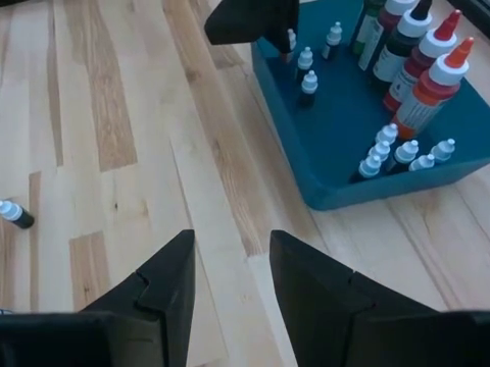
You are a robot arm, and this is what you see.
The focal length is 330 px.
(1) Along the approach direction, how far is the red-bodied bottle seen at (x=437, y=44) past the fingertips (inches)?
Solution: 9.6 in forward.
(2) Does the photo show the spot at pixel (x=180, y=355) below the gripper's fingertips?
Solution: Yes.
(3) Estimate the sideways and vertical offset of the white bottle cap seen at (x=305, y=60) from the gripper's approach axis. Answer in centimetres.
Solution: Move 11.5 cm to the right and 5.8 cm up.
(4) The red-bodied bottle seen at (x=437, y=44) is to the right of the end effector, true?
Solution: yes
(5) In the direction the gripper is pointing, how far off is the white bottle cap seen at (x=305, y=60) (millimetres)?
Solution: Looks like 330 mm.
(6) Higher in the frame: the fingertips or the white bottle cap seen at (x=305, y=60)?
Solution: The white bottle cap seen at (x=305, y=60) is higher in the frame.
